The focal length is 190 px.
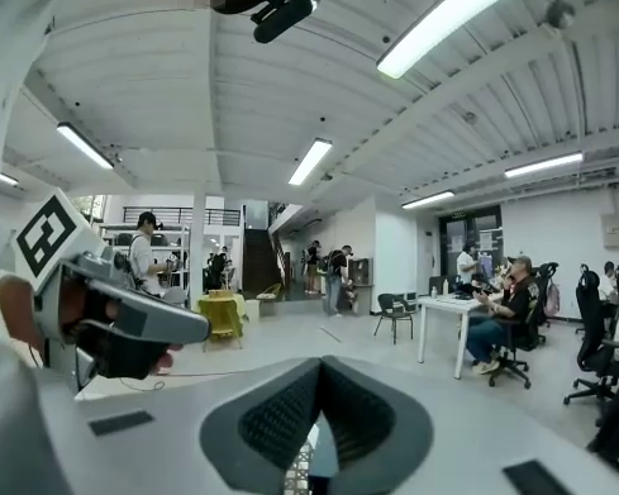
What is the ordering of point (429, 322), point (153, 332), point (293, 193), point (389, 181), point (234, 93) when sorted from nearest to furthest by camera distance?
point (153, 332), point (234, 93), point (429, 322), point (389, 181), point (293, 193)

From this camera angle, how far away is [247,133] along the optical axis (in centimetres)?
240.7

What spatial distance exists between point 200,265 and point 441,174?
5160 millimetres

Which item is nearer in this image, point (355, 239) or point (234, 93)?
point (234, 93)

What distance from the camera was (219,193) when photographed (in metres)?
3.996

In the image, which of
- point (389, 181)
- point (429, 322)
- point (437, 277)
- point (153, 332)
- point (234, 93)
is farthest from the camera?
point (389, 181)

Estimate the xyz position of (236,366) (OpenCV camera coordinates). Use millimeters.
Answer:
(-843, 1319, 1848)

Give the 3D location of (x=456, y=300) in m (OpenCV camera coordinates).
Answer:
(1.596, 0.559, 1.696)

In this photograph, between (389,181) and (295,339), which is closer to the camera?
(295,339)

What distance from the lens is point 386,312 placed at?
270.1cm

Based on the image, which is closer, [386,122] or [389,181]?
[386,122]

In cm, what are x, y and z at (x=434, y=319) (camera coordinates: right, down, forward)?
(258.4, 146.6, 330.9)

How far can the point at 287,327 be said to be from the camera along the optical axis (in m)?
3.334

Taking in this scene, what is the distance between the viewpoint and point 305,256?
18.063 ft

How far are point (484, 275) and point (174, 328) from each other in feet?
11.065

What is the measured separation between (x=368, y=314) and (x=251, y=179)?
3932 mm

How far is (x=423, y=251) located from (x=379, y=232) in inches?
68.15

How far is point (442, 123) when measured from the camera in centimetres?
188.9

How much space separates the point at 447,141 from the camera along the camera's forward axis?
7.209ft

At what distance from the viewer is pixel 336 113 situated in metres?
2.024

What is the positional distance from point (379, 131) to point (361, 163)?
1.929 ft

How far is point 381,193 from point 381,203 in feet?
0.849

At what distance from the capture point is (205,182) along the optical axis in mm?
3853
